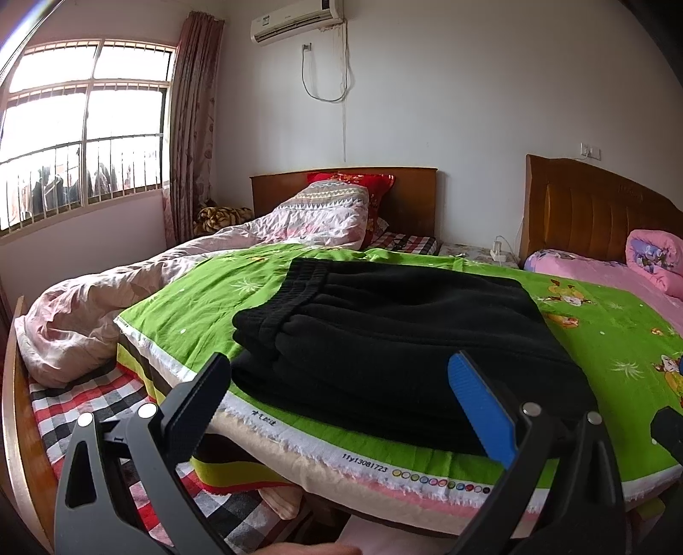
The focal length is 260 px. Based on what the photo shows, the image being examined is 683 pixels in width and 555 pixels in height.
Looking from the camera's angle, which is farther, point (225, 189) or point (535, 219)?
point (225, 189)

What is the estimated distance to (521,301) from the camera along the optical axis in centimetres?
26.2

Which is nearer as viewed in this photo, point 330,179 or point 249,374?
point 249,374

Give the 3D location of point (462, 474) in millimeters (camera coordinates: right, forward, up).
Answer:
(82, 128, -130)

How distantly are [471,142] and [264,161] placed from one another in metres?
1.596

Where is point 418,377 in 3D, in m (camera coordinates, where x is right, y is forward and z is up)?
(0.049, 0.151, -0.059)

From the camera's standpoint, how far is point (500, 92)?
45.12 inches

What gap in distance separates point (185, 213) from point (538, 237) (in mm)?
2537

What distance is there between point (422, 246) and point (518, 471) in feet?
4.903

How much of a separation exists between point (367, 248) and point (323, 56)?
1597mm

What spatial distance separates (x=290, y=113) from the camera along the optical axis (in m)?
1.751

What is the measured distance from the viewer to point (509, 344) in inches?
6.25

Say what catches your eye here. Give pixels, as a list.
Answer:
- pink quilt (141,295)

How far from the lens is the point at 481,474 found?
12.3 centimetres

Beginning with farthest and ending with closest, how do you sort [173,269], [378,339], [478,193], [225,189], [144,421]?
[225,189] > [478,193] > [173,269] > [378,339] > [144,421]

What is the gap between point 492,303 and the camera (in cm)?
25.5

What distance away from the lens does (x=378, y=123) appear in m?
1.558

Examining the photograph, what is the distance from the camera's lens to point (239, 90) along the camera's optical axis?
5.928 feet
